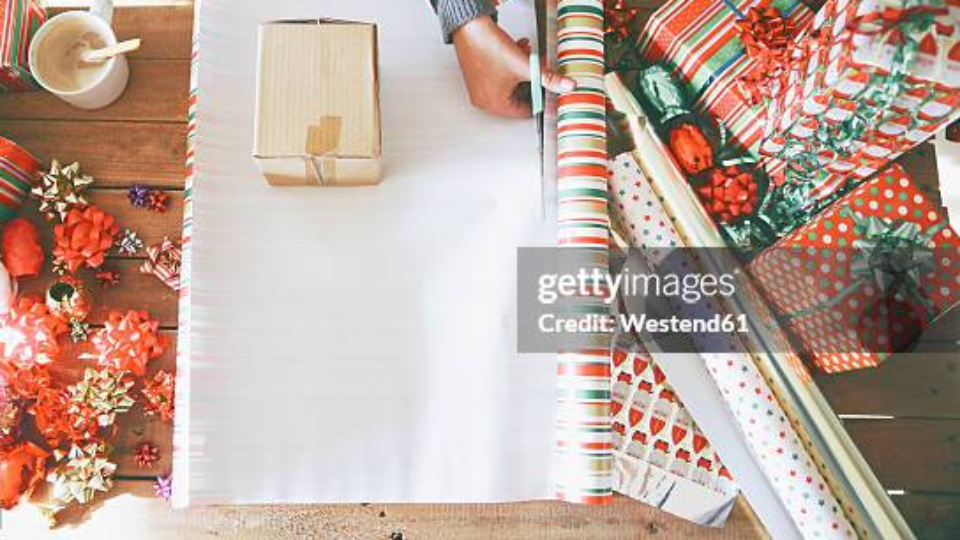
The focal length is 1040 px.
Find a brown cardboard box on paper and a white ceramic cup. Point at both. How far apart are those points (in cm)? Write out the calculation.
Brown cardboard box on paper: pixel (318, 103), depth ≈ 84.5 cm
White ceramic cup: pixel (59, 62), depth ≈ 102.0 cm
Offset across the image ≈ 27.8 cm
Depth offset = 102.0 - 84.5 = 17.5 cm
Straight-line distance = √(offset across the image² + depth offset²) = √(27.8² + 17.5²) = 32.8 cm
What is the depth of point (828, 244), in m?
0.896
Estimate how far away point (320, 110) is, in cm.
84.4
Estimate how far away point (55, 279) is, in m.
0.994
